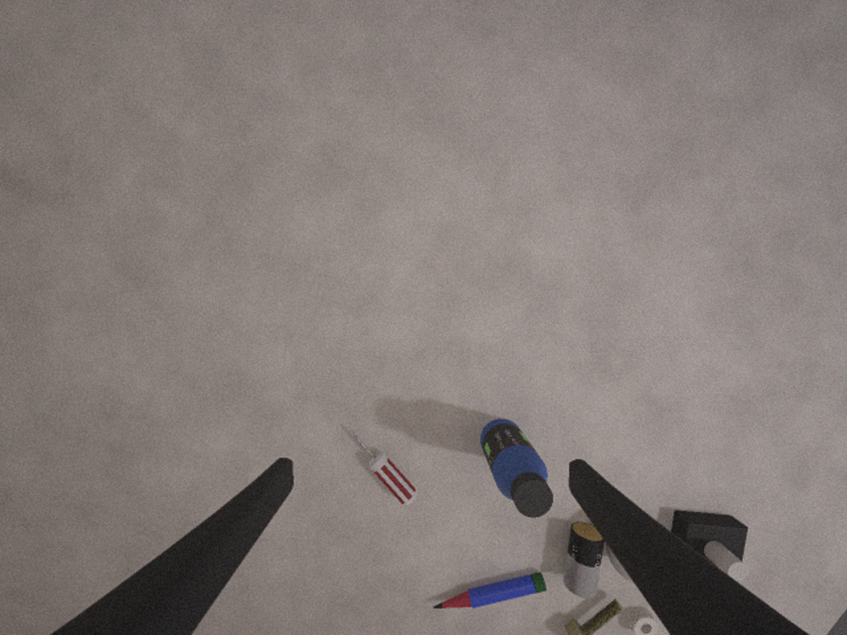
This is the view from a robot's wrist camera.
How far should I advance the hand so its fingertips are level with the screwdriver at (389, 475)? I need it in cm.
Roughly 26.8 centimetres
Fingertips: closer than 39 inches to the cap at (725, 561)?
Yep
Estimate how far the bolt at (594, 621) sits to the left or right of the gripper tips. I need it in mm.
176 millimetres to the right
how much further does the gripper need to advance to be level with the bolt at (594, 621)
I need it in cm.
Roughly 27.8 centimetres
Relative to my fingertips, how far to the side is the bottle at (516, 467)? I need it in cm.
7.1 centimetres to the right
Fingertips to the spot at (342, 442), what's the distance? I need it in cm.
Roughly 32.2 centimetres
